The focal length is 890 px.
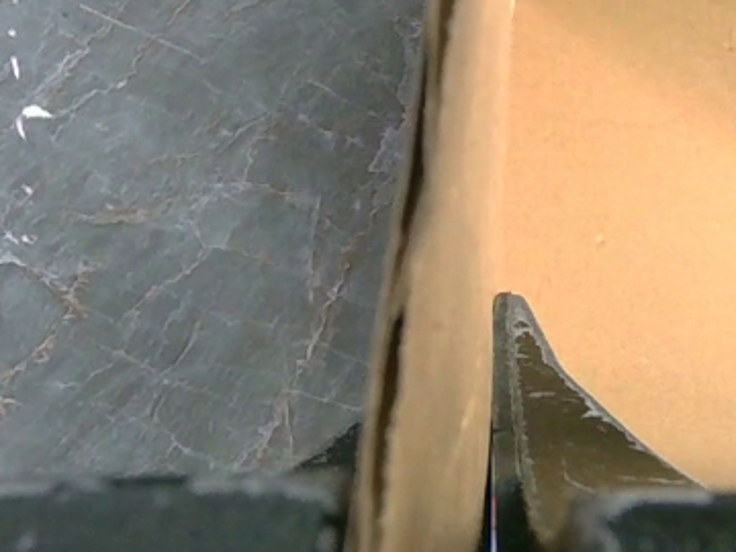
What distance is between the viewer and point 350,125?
30.4 centimetres

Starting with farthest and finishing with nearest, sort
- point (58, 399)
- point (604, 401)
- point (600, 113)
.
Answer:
1. point (600, 113)
2. point (604, 401)
3. point (58, 399)

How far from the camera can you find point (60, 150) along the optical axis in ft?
0.918

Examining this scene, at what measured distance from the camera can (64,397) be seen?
0.828 ft

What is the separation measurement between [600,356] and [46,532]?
26.5 centimetres

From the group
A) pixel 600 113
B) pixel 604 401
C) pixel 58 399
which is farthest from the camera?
pixel 600 113

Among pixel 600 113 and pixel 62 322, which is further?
pixel 600 113

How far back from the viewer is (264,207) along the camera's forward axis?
0.286m

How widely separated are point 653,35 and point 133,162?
0.206 metres

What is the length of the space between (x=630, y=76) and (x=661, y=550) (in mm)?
327

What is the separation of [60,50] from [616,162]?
7.57 inches

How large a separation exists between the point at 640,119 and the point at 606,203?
4.3cm

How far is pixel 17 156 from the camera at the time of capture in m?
0.276

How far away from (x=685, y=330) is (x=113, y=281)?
184 millimetres

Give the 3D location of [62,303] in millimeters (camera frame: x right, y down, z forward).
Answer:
(-84, 7, 262)

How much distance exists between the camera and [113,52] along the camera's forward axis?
0.296m

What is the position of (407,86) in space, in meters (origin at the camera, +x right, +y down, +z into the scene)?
(0.015, -0.068, 0.317)

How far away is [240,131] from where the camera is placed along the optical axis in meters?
0.295

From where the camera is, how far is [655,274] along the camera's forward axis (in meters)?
0.301

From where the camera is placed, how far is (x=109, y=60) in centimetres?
29.5

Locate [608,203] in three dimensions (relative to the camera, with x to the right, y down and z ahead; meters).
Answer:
(0.086, -0.026, 0.309)

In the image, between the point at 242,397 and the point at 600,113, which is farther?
the point at 600,113
